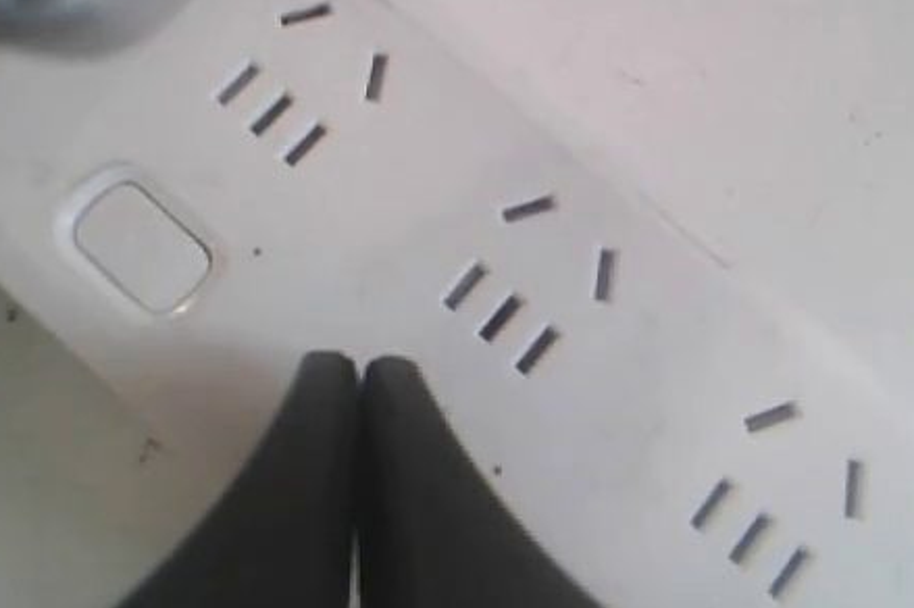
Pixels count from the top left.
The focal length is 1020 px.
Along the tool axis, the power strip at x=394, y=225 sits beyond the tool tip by 0.032 meters.
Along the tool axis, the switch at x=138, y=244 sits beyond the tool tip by 0.027 meters.
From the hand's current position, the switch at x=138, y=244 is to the left.
